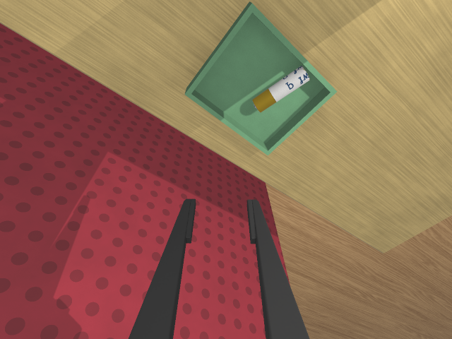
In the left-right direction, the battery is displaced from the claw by 5.1 cm right.
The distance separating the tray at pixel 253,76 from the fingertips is 13.2 cm.
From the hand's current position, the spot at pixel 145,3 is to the left.
